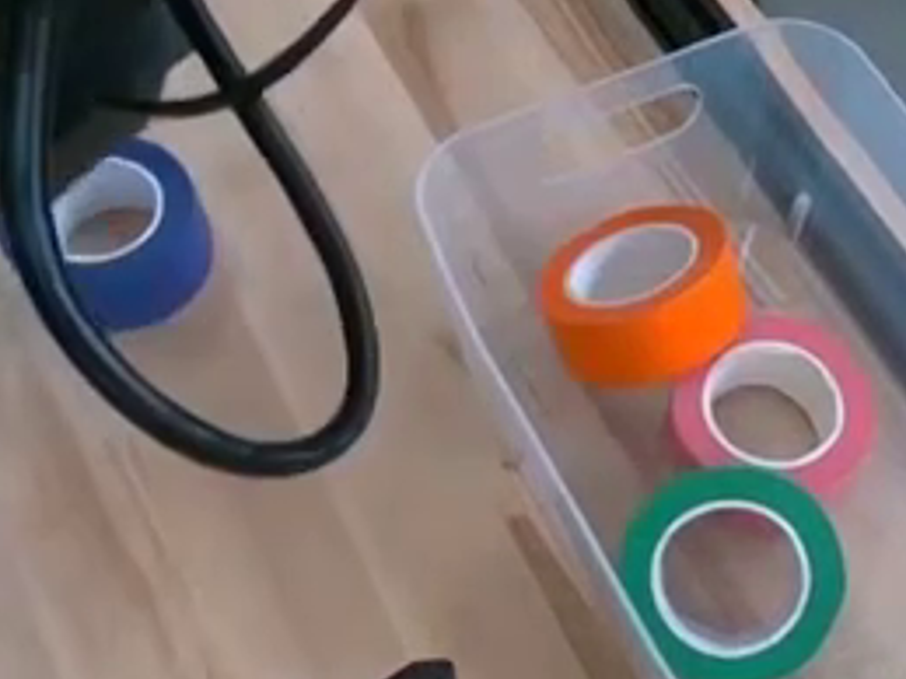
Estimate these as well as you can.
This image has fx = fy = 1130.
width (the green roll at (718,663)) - 5.7 centimeters
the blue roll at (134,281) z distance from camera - 35.4 centimeters
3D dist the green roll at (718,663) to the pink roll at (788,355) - 10.1 centimeters
